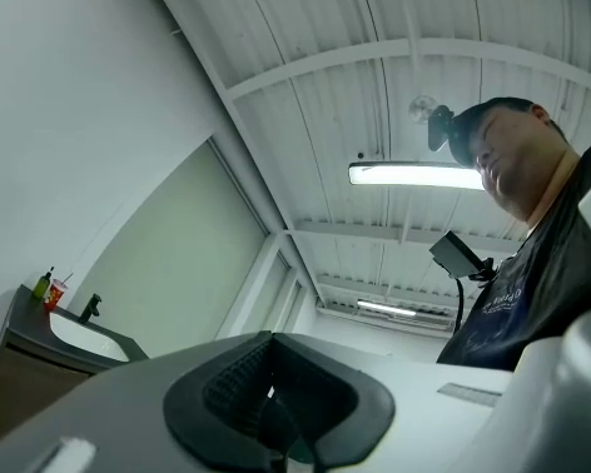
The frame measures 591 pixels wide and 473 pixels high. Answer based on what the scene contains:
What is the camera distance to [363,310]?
15.116ft

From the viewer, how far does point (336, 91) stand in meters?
1.29

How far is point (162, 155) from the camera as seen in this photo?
1100mm

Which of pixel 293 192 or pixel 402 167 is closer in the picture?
pixel 402 167

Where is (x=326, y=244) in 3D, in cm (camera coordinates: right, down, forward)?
(49.6, 13.0, 305.3)

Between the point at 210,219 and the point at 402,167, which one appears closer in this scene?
the point at 402,167

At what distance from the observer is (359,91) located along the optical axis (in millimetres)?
1237

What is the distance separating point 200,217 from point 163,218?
0.39m

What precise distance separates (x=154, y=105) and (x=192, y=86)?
42.8 cm

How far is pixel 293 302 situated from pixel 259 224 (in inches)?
82.38

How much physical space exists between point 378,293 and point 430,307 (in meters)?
1.29

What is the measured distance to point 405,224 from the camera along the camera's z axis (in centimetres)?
186.8

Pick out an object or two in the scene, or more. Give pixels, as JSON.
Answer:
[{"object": "cabinet", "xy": [29, 381]}]

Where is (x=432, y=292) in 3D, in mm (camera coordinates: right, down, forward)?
(2504, 980, 3032)

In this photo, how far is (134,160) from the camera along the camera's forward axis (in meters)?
0.93

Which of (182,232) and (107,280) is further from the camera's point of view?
(182,232)

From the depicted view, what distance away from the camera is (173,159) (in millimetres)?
1187

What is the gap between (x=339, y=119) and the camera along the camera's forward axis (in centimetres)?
147.2
